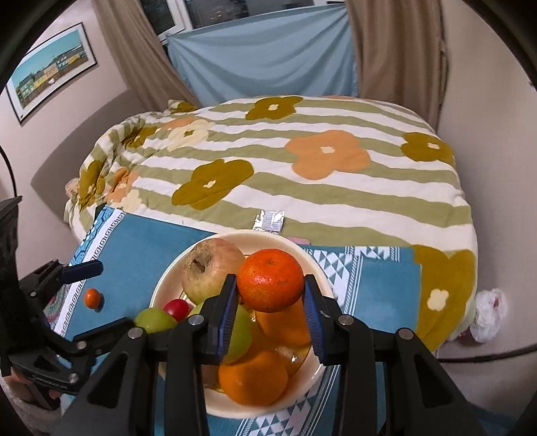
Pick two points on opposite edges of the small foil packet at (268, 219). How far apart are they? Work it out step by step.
True span ≈ 7.1 cm
Endpoints: (255, 217), (283, 223)
Span in the image = √((283 − 255)² + (223 − 217)²) = 29 px
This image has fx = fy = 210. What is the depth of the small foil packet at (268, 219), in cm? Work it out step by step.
Depth = focal length × true span / span in the image = 210 × 7.1 / 29 = 51.4 cm
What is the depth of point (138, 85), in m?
1.131
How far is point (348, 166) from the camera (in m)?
0.572
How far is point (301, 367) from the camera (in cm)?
15.5
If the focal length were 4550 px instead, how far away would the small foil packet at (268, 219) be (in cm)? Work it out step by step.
Depth = focal length × true span / span in the image = 4550 × 7.1 / 29 = 1114.0 cm
